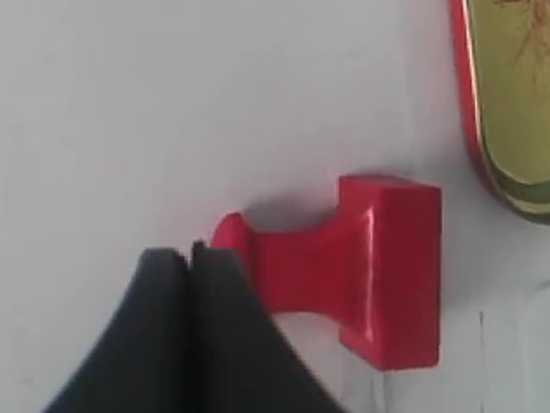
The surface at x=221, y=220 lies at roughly 20.5 cm from the camera.
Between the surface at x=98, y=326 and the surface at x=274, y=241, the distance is 4.5 cm.
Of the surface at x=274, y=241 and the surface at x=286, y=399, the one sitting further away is the surface at x=274, y=241.
